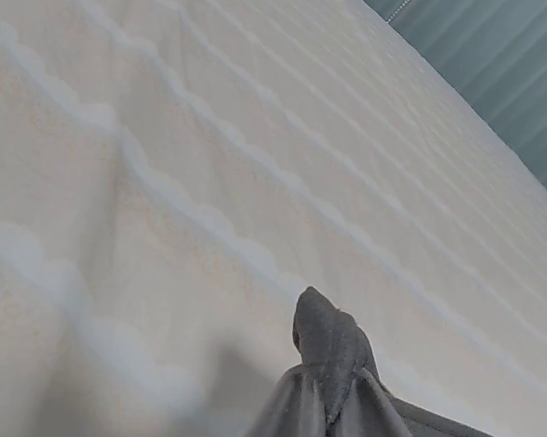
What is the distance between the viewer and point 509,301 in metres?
0.350

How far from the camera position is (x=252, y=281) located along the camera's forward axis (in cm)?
18.7

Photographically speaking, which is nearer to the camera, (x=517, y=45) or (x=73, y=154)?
(x=73, y=154)

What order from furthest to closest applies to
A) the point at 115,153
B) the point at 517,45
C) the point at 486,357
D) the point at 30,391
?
the point at 517,45, the point at 486,357, the point at 115,153, the point at 30,391

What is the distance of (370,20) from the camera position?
0.852 m

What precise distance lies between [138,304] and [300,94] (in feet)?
0.859

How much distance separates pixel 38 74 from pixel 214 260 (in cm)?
14.1

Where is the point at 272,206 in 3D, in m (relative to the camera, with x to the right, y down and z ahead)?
(-0.001, -0.007, 0.227)

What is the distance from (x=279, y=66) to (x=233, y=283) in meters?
0.254

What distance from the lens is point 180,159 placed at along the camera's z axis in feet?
0.677

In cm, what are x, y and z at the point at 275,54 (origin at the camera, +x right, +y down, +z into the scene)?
(-0.1, -17.0, 36.3)

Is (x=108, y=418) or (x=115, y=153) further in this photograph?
(x=115, y=153)

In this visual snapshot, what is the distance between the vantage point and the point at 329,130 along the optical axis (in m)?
0.333

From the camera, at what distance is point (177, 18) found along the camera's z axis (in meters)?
0.291

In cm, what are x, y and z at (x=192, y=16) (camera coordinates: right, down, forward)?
(-7.9, -18.2, 30.8)

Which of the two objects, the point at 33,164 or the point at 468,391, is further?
the point at 468,391

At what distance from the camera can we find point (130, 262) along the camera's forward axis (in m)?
0.156

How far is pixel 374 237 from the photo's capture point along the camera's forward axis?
0.898 feet

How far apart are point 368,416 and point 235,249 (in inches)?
5.10

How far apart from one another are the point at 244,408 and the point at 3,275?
0.105 meters

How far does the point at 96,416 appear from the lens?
0.115 metres

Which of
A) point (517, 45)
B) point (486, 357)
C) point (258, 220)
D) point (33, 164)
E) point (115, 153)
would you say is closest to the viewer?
point (33, 164)

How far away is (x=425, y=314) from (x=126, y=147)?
0.225 metres
